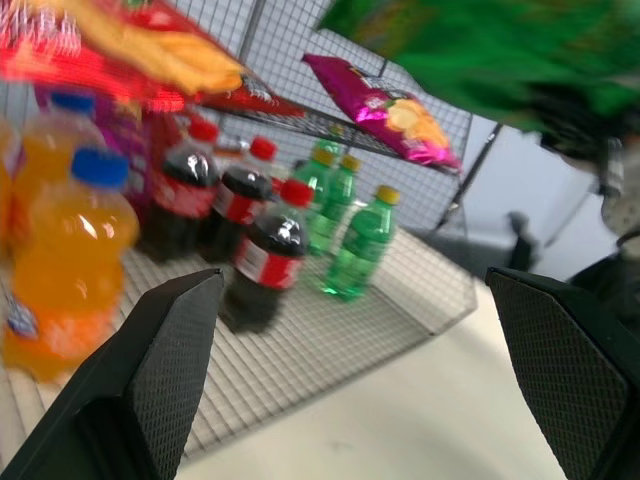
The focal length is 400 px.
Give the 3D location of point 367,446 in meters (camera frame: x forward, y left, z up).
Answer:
(0.322, -0.039, -0.169)

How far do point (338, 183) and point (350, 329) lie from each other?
0.200 metres

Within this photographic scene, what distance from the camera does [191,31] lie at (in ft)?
0.717

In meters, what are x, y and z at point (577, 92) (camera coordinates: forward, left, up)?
(0.261, -0.175, 0.103)

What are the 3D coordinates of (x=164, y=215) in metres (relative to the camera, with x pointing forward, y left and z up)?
(0.398, 0.159, 0.029)

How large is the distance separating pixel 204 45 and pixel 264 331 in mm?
270

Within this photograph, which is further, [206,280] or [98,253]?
[98,253]

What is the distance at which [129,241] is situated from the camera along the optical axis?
24.8 cm

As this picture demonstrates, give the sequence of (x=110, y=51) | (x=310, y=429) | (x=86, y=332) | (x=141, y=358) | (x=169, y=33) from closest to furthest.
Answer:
(x=141, y=358) → (x=110, y=51) → (x=169, y=33) → (x=86, y=332) → (x=310, y=429)

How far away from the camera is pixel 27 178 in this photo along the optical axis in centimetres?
28.9

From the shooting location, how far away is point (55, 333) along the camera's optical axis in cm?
24.3

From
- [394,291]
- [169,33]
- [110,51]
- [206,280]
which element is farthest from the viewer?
[394,291]

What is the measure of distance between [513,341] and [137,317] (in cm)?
7.9

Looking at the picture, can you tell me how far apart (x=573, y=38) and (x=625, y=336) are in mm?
206

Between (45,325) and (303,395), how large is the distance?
0.666ft

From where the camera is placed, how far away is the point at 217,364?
1.082ft

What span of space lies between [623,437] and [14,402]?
29.3 centimetres

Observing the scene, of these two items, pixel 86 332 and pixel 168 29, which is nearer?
pixel 168 29

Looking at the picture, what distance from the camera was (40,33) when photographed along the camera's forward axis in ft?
0.479

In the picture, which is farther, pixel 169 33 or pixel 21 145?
pixel 21 145

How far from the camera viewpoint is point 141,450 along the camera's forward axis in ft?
0.199

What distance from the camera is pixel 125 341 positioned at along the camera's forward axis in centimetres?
6.5

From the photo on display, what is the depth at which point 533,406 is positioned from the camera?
3.12 inches
